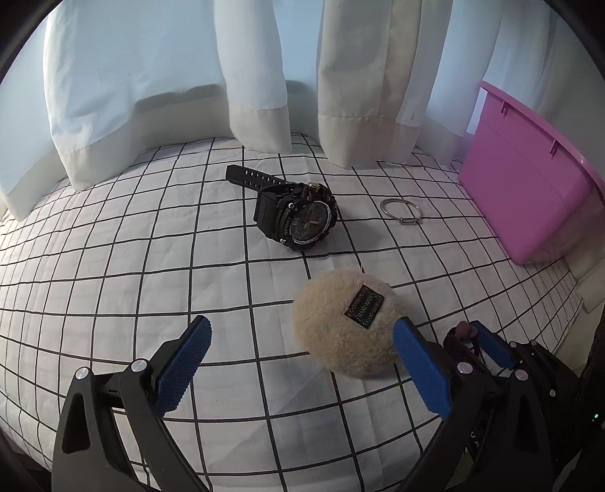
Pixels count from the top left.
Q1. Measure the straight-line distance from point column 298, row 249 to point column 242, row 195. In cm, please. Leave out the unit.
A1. 9.2

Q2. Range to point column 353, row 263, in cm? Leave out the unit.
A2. 19.5

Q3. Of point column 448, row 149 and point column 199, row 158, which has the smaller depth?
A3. point column 199, row 158

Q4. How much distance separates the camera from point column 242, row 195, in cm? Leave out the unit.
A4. 23.2

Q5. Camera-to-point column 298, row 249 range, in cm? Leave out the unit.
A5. 19.1

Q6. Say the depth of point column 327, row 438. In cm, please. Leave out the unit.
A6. 11.0

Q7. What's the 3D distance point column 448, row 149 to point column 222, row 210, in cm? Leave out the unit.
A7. 37.5

